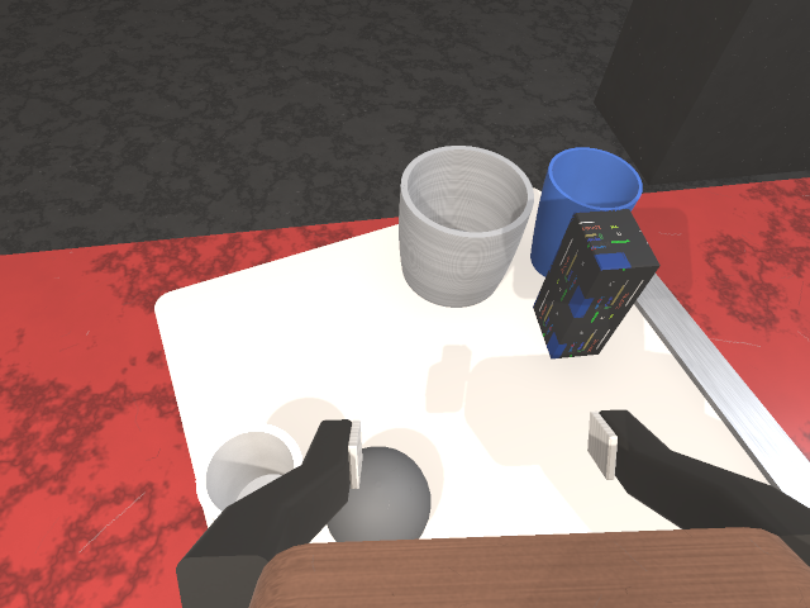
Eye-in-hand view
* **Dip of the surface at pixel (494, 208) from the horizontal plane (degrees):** 87
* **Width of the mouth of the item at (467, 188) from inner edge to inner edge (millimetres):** 80
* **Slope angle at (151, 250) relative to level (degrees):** 0
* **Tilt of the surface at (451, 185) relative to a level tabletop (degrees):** 88
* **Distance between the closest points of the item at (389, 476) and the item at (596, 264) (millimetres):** 132
